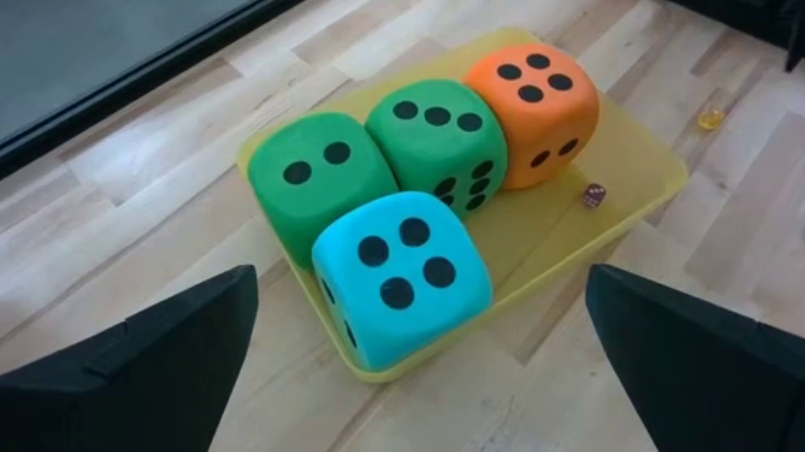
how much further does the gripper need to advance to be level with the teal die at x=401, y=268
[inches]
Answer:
It's 4.5 inches.
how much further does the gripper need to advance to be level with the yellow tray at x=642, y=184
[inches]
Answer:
It's 10.0 inches.
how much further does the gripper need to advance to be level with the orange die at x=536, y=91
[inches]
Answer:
It's 8.8 inches.
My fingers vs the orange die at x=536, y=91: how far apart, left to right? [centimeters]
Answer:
Roughly 9.3 centimeters to the right for the orange die at x=536, y=91.
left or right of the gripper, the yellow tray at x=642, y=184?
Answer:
Right, I think.
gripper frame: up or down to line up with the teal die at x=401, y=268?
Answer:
In the gripper frame, pointing straight at the teal die at x=401, y=268 requires the gripper to move down.
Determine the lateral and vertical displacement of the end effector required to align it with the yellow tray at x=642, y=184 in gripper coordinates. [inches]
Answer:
In the end effector's frame, pointing the fingers straight at the yellow tray at x=642, y=184 calls for a shift of 7.8 inches to the right and 2.3 inches down.
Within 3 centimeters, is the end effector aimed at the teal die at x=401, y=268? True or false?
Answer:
False.
